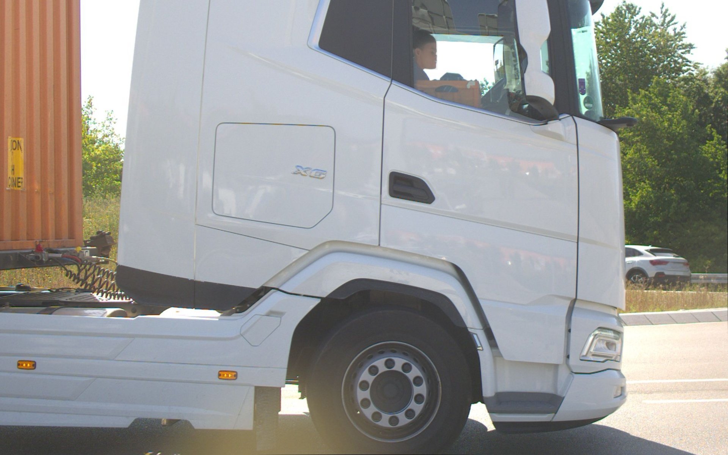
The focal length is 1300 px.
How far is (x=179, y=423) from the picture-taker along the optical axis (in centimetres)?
763

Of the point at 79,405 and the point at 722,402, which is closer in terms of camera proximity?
the point at 79,405

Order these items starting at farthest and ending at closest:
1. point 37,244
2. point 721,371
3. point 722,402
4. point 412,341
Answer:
point 721,371, point 722,402, point 37,244, point 412,341

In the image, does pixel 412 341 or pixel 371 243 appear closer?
pixel 371 243

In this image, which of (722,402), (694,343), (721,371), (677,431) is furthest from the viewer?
(694,343)

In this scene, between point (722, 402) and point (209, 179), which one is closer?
point (209, 179)

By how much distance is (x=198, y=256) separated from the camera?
7.67 metres

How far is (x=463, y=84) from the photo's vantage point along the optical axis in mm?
7469

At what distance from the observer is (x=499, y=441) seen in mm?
8847

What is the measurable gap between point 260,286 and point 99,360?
1051 mm

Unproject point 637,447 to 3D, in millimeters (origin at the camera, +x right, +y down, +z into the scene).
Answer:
(1862, 1509, 8776)

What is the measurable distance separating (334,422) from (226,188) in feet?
4.93

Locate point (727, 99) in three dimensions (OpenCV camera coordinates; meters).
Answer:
(18.67, -6.25, 66.27)

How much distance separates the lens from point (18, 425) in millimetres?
7719

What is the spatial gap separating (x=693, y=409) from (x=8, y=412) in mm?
5484

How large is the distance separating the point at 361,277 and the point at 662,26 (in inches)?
2758

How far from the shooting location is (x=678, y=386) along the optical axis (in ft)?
39.7

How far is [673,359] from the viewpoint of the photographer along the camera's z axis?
14486 mm

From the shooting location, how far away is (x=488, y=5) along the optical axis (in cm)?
727

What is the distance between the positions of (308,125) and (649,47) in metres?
67.5

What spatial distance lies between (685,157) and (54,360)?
50.5 m

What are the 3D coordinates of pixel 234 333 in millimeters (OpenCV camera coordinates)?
(-747, 643, 7600)

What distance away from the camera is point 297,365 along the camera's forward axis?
7652 millimetres
